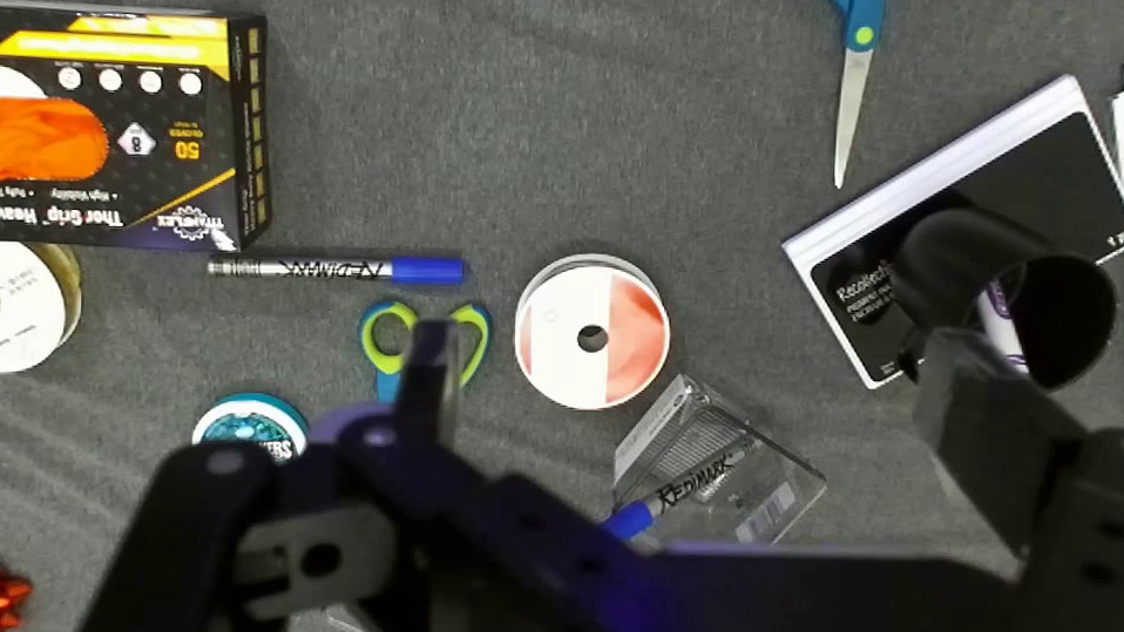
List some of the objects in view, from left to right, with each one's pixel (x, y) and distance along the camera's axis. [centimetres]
1. scissors: [388, 367], 58.4 cm
2. blue marker: [424, 271], 55.4 cm
3. ribbon spool: [593, 332], 56.5 cm
4. blue marker: [634, 518], 53.7 cm
5. clear plastic case: [718, 477], 60.5 cm
6. black cup: [1062, 306], 48.3 cm

